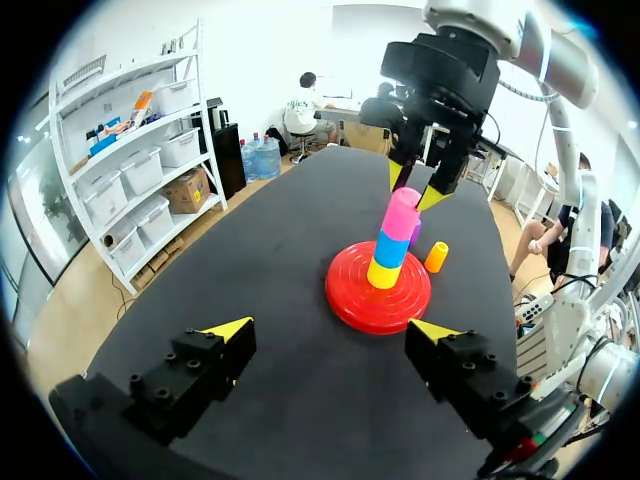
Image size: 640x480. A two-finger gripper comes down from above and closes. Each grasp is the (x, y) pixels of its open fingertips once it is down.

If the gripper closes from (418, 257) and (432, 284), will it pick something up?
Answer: No

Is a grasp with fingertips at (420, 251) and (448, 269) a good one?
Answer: Yes

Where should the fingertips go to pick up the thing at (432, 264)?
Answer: [[423, 252], [446, 266]]

